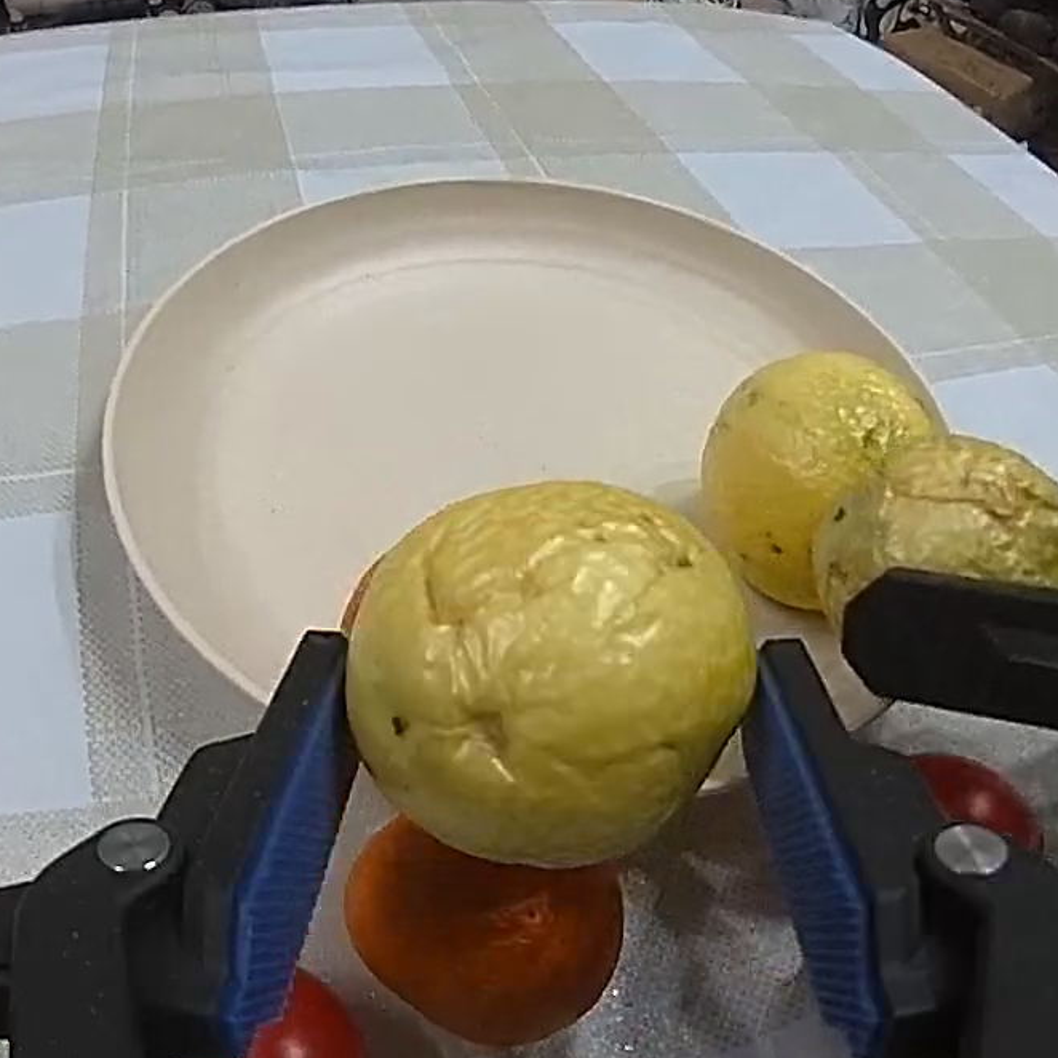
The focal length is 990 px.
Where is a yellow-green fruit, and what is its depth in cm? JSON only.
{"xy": [555, 644], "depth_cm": 10.8}
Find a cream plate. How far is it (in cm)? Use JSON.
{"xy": [385, 357], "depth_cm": 29.7}
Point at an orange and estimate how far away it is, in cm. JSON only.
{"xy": [501, 954], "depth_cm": 13.5}
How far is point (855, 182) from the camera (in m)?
0.455
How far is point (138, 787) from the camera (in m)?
0.188
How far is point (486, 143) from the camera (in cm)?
42.8
